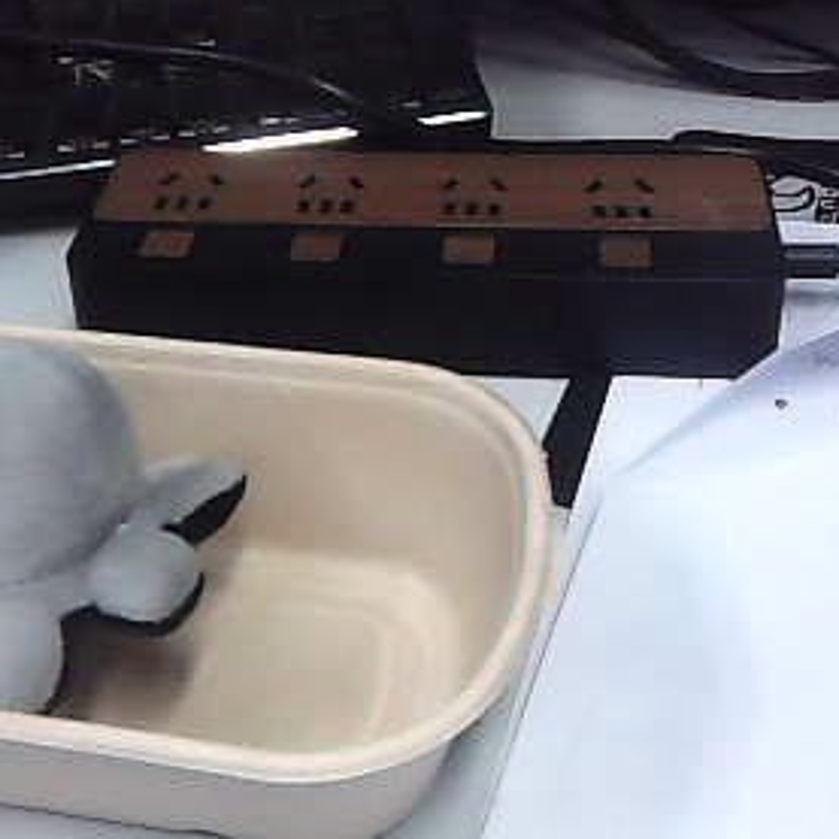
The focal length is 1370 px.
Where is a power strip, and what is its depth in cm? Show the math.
Position in the image: (501, 261)
Edge pixels: (68, 260), (779, 260)
Apparent size = 779 − 68 = 711 px
True size ≈ 19.2 cm
Depth = focal length × true size / apparent size = 1370 × 19.2 / 711 = 37.0 cm
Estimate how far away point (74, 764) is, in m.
0.242
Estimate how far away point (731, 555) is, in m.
0.320
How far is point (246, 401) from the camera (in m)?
0.310
